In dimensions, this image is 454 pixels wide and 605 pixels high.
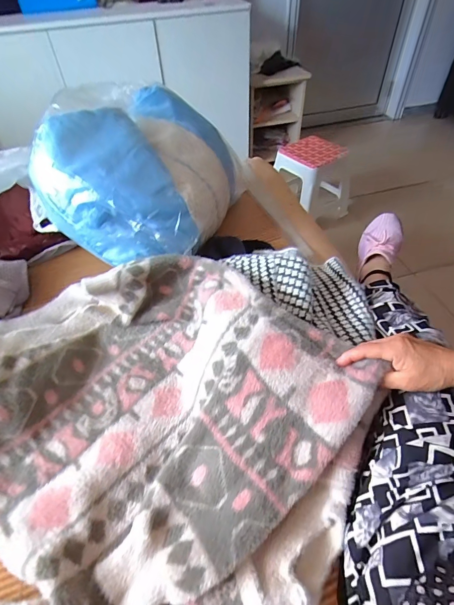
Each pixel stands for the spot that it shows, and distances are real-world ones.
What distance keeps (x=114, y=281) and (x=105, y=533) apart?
36.2 cm

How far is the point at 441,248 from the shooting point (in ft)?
4.69

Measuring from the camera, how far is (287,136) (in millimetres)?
2100

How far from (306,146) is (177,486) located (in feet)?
5.15

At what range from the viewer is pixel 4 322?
57.5 cm

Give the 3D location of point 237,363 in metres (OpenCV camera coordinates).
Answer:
(0.014, 0.081, 0.446)

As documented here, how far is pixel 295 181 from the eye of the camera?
1785 mm

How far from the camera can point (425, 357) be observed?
0.38 metres

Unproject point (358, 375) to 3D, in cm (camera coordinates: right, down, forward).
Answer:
(16.0, 8.9, 40.8)

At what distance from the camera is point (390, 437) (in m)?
0.40

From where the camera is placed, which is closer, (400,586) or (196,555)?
(400,586)

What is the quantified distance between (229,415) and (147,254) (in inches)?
13.56

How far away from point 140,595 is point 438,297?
157.2 cm

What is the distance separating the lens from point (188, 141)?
66.8cm

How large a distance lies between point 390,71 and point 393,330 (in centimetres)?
228.1

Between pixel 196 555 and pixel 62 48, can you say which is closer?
pixel 196 555

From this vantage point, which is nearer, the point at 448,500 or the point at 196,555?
the point at 448,500

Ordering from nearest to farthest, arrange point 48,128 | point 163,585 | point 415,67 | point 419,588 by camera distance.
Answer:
point 419,588 → point 163,585 → point 48,128 → point 415,67

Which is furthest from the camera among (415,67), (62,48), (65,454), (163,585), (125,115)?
(415,67)

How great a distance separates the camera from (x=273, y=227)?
0.82 m

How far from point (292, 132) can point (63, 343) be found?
6.584ft

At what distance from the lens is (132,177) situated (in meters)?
0.60

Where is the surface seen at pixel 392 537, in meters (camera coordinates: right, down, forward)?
(0.160, 0.227, 0.325)
